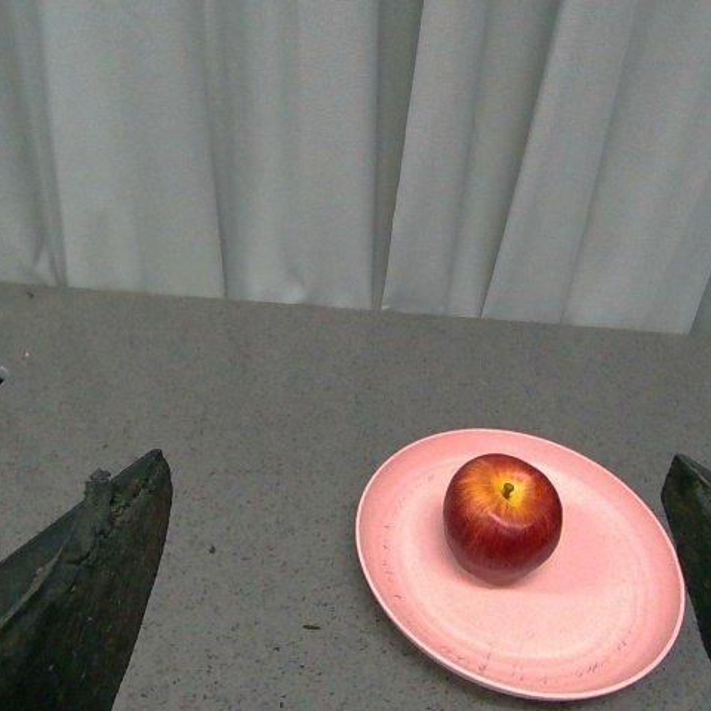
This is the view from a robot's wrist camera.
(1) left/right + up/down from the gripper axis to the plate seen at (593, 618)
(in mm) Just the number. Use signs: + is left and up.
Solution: -147, -275
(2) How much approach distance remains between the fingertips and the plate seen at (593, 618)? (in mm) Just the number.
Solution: 174
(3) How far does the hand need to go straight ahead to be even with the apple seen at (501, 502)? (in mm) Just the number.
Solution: 209
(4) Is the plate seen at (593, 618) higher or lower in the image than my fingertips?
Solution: lower
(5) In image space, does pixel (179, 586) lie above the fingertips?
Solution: no
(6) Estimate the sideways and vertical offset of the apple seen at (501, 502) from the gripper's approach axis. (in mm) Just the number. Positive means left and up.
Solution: -84, -204
